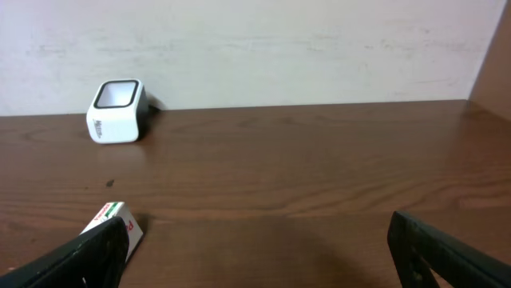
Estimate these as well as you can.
Prompt: Which direction, right or left, takes the gripper closer to the box at pixel (x=114, y=208)?
1. right
2. left
Response: 2

Prompt: Are my jaws positioned on the right of the small white box-shaped scanner?
1. No
2. Yes
Response: 2

Prompt: With respect to the image's vertical axis, is the small white box-shaped scanner displaced down or up from the box at pixel (x=114, y=208)?
1. down
2. up
Response: 2

Prompt: If the robot picked up the box at pixel (x=114, y=208) and carried it to the small white box-shaped scanner, would that object end up farther from the camera or closer to it than where it started?
1. farther
2. closer
Response: 1

